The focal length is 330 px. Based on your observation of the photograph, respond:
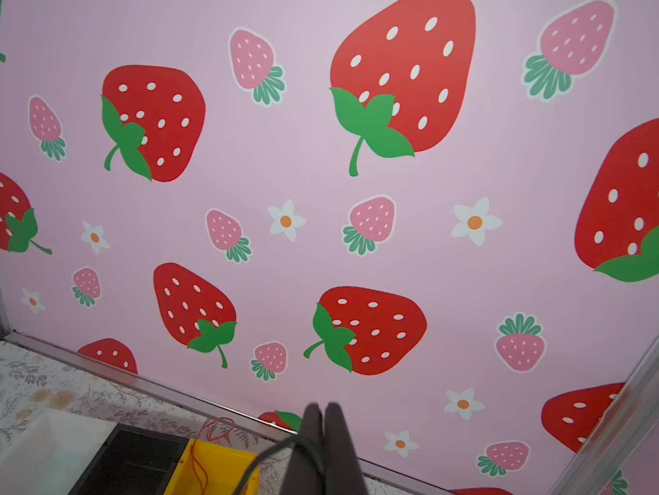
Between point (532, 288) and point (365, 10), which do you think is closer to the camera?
point (365, 10)

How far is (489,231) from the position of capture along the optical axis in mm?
448

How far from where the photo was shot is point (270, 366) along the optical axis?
63.5 centimetres

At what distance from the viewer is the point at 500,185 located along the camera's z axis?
0.422 metres

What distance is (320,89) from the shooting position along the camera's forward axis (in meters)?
0.427

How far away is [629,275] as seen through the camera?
0.428 meters

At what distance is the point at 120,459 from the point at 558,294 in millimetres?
720

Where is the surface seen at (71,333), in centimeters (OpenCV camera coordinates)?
(-58.0, 18.0, 73.0)

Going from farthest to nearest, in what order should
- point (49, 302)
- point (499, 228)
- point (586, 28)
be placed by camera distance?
point (49, 302)
point (499, 228)
point (586, 28)

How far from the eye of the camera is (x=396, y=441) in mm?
630

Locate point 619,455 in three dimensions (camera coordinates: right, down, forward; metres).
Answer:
(0.427, 0.286, 0.498)

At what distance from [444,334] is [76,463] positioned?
638 millimetres

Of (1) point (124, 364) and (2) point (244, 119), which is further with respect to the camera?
(1) point (124, 364)

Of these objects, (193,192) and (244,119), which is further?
(193,192)

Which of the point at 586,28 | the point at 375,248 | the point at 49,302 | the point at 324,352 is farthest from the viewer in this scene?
the point at 49,302

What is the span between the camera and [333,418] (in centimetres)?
8.5

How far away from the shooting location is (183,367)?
691 mm

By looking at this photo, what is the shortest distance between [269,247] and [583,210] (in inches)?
17.15

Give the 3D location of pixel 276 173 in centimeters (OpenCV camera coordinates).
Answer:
(-8.0, -10.4, 48.7)

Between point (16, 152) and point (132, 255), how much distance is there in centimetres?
26.4

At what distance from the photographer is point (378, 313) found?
0.539 meters

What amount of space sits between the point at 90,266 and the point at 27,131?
0.247m

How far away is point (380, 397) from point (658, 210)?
0.469m
